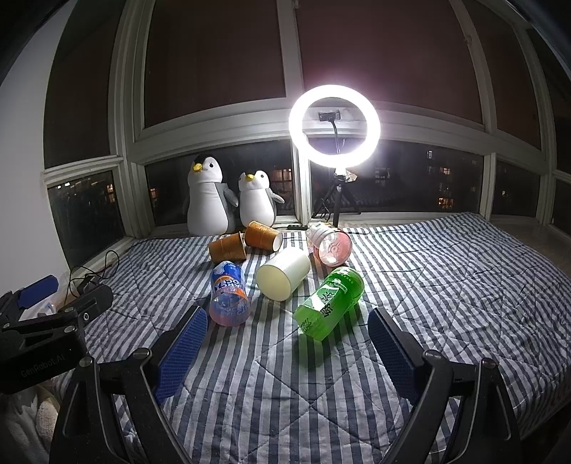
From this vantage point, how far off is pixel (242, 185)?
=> 72.7 centimetres
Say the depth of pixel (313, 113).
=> 65.8 centimetres
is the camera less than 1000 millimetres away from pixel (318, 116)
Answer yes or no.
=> yes
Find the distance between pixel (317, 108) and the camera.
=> 65.0 centimetres
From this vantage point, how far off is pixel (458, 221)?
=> 60.5 centimetres
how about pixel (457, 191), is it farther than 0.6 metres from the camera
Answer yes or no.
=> yes
